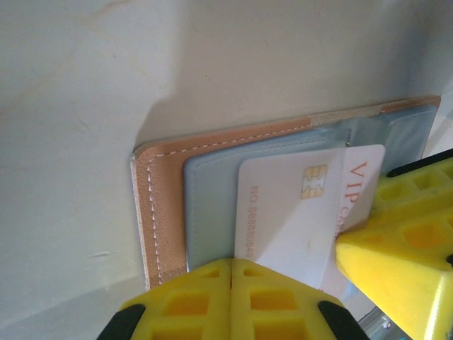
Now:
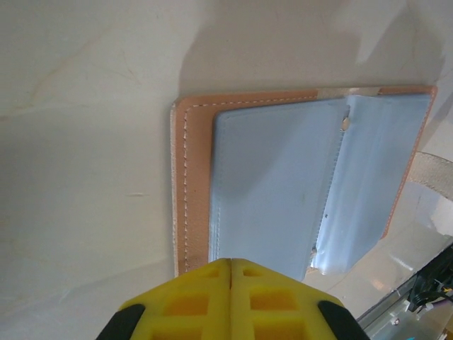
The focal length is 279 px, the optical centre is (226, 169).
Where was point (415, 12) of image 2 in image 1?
[425, 26]
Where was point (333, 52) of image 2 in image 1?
[331, 78]
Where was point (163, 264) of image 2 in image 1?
hidden
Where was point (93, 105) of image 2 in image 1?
[36, 169]
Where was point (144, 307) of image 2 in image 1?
on the gripper
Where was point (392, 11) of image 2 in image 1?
[399, 27]
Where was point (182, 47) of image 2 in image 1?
[147, 90]
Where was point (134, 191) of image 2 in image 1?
[97, 252]
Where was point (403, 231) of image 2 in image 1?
hidden
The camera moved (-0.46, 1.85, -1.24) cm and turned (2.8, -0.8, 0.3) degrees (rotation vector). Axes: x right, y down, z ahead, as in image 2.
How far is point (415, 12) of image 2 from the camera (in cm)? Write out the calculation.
Same point in image 1: (425, 26)
Lens distortion: small
With the camera's turn undone = (425, 26) rotated by (-2.8, 0.8, -0.3) degrees = (425, 40)
Shift in y = 40 - 12 = 28 px
Pixels from centre = 40 - 169 = -129 px
Depth = (focal length × move down - pixels from centre × move ahead) / shift = (279 × 1.85 - (-129) × (-1.24)) / 28 = (516.15 - 159.96) / 28 = 356.19 / 28 = 12.7 cm
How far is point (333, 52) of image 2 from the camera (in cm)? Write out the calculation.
Same point in image 1: (331, 78)
Lens distortion: small
With the camera's turn undone = (331, 78) rotated by (-2.8, 0.8, -0.3) degrees = (333, 92)
Shift in y = 92 - 52 = 40 px
Pixels from centre = 92 - 169 = -77 px
Depth = (focal length × move down - pixels from centre × move ahead) / shift = (279 × 1.85 - (-77) × (-1.24)) / 40 = (516.15 - 95.48) / 40 = 420.67 / 40 = 10.5 cm
